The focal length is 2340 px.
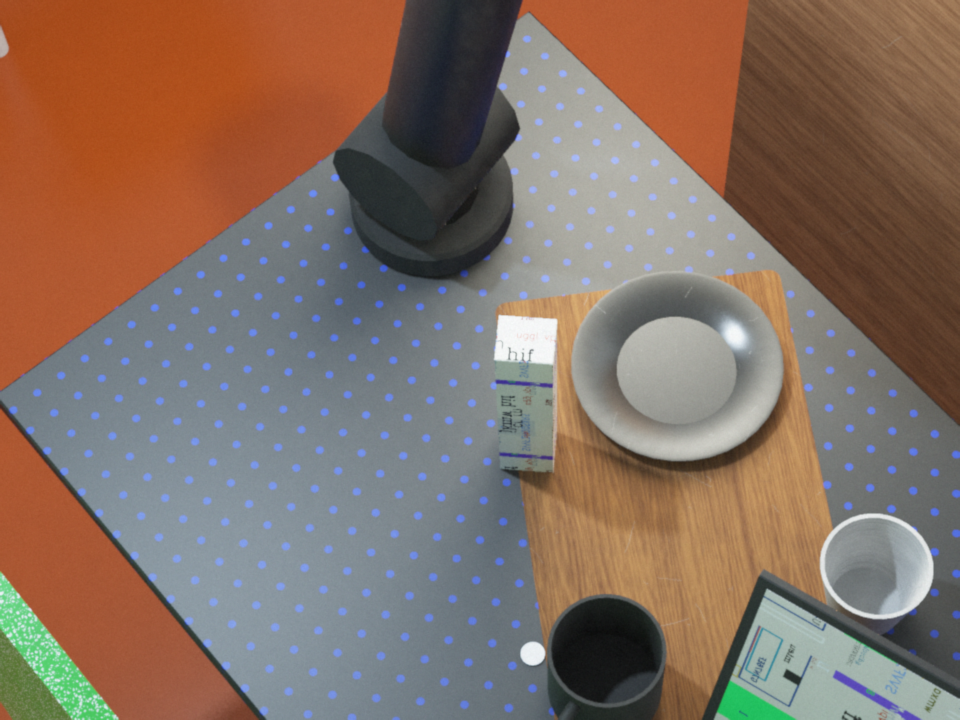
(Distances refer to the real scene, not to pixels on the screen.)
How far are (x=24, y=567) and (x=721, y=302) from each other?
3.614 ft

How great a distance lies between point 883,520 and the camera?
181.7cm

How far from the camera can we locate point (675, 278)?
1986mm

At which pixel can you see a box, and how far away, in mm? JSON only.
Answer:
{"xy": [526, 392], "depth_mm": 1792}

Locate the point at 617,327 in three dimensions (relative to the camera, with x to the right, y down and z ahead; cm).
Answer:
(11.6, -2.7, 197.2)

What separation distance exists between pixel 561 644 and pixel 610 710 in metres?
0.093

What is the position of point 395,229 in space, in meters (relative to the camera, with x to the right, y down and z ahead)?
(-0.071, -0.110, 1.972)

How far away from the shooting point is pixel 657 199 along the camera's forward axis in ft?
6.686

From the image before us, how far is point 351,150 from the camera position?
190.1 centimetres

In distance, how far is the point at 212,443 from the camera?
6.386ft

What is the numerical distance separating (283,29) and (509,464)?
1293 millimetres

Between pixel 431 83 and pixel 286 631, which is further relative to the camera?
pixel 286 631

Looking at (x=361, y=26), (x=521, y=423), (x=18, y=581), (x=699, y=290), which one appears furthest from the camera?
(x=361, y=26)

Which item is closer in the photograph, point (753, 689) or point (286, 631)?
point (753, 689)

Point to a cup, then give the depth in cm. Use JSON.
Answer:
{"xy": [875, 570], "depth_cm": 187.4}

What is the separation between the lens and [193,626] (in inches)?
73.83

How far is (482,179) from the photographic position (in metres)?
1.960

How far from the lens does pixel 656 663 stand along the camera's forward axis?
182.9 centimetres

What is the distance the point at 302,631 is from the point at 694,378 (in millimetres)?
388
